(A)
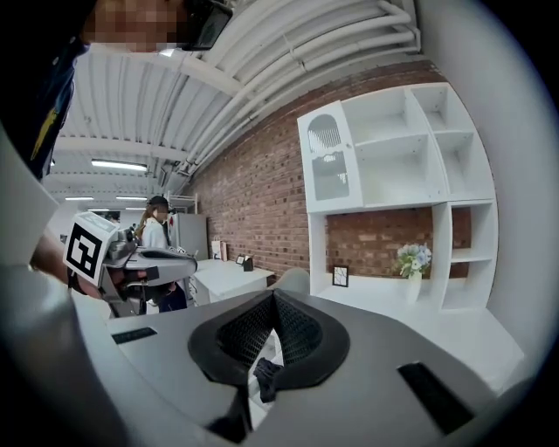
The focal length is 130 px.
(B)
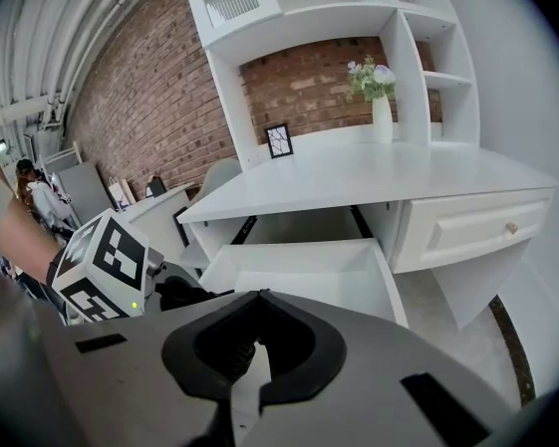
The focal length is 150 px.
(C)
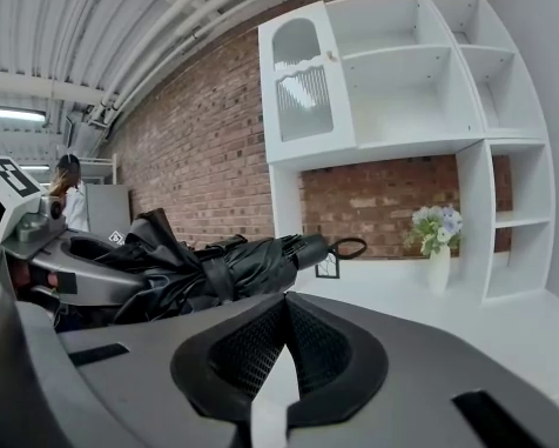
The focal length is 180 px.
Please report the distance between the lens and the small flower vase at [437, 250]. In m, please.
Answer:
0.44 m
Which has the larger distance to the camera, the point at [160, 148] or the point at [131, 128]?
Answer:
the point at [131, 128]
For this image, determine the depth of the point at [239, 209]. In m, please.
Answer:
1.07 m
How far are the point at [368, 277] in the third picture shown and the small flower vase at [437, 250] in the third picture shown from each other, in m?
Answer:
0.32 m
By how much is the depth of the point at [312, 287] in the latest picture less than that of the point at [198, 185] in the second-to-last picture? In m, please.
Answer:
0.23 m
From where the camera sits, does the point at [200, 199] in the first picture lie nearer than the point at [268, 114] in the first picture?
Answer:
no
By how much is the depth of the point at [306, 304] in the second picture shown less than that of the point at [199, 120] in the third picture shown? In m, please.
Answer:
1.04 m
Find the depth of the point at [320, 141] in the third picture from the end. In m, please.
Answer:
0.66 m
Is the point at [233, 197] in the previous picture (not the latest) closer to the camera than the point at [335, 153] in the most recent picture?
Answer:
yes
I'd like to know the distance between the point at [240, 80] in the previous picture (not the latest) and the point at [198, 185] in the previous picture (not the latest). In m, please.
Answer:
0.72 m
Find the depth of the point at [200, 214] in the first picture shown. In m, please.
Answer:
2.15 m
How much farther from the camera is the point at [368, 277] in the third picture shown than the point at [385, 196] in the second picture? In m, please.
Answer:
0.53 m
